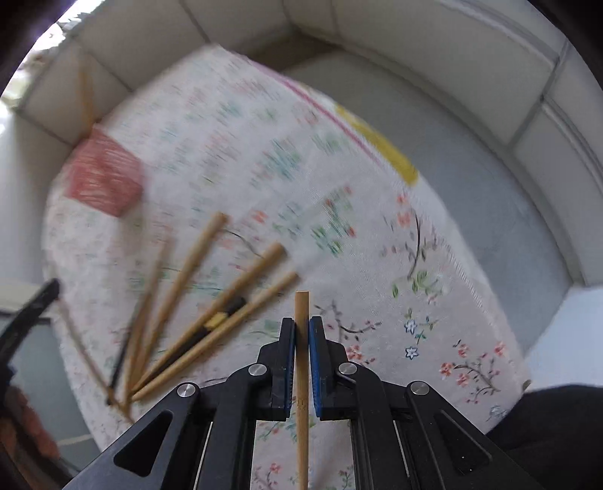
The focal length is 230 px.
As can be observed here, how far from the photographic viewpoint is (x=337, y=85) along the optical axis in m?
0.593

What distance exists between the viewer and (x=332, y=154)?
181mm

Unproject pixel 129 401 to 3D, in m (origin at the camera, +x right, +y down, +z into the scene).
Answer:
(-0.212, 0.166, 0.185)

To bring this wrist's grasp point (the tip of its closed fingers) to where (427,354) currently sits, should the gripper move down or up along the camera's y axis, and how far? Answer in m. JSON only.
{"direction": "down", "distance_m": 0.025}

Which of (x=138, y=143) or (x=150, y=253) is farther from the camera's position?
(x=138, y=143)

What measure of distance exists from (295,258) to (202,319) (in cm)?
9.4

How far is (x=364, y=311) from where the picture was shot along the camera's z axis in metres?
0.153

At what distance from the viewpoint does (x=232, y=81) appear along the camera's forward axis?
24.8cm

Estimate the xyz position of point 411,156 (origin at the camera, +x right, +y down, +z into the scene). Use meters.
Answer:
(0.273, -0.274, 0.494)

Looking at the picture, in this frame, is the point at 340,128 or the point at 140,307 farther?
the point at 140,307

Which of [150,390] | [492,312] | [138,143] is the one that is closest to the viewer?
[492,312]

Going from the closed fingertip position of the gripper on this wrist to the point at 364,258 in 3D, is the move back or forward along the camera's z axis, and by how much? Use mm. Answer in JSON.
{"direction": "forward", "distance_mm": 31}

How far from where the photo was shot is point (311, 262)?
0.556 ft

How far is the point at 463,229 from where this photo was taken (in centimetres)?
43.6

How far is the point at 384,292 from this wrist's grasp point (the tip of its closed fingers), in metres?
0.062

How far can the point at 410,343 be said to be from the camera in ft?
0.459

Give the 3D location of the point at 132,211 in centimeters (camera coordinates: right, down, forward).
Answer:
(-22.5, -7.1, 24.0)

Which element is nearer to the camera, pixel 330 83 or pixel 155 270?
pixel 155 270

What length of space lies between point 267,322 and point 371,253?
0.299 feet

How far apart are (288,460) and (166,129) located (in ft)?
1.417

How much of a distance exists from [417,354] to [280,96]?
285 millimetres

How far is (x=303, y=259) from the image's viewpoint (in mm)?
171

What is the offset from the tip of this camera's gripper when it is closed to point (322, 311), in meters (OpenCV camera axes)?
(0.012, -0.004, 0.031)

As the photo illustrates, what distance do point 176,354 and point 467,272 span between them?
25.0 centimetres

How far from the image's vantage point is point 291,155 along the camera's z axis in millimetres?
192

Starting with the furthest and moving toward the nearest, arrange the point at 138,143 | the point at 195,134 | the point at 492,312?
the point at 138,143
the point at 195,134
the point at 492,312

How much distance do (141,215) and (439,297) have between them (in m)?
0.320
